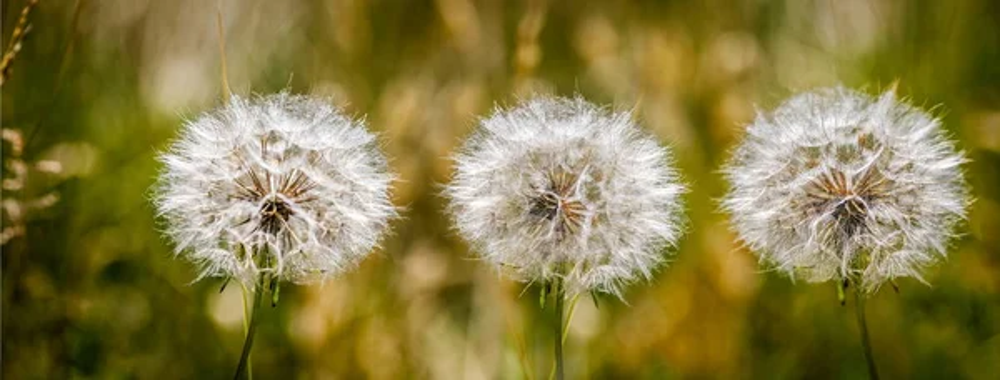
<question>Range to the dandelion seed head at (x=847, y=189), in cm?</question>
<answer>Around 45.9 centimeters.</answer>
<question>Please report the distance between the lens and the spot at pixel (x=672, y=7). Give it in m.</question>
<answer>It's roughly 0.609 meters from the lens.</answer>
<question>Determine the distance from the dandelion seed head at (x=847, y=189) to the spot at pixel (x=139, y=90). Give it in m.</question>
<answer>It comes to 0.234 meters.</answer>
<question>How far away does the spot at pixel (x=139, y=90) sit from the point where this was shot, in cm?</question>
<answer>Approximately 57.9 centimeters.</answer>
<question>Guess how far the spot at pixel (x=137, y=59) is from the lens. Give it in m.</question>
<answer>0.584 meters from the camera.</answer>
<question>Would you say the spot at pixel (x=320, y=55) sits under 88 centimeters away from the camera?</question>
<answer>yes</answer>
